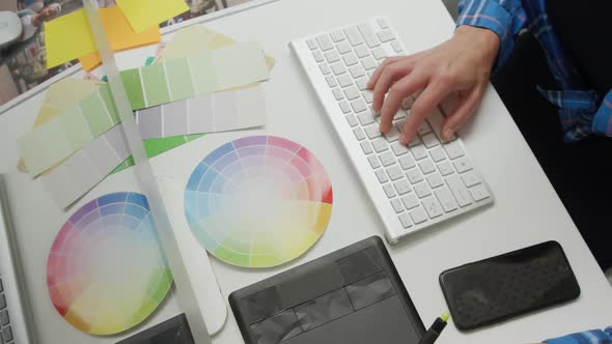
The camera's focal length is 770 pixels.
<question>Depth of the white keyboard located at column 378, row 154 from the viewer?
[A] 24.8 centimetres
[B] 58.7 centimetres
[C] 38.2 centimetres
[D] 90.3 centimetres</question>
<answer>D</answer>
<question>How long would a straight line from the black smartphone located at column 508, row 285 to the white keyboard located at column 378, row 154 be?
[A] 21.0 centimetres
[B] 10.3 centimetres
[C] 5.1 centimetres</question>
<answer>A</answer>
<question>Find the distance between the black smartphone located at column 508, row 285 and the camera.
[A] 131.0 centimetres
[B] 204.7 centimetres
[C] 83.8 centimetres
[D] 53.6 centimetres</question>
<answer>C</answer>
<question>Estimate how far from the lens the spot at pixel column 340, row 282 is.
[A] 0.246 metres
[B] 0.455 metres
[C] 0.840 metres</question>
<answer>C</answer>
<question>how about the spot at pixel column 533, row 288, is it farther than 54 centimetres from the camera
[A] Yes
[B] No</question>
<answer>A</answer>
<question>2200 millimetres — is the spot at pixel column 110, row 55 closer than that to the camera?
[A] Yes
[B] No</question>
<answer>A</answer>
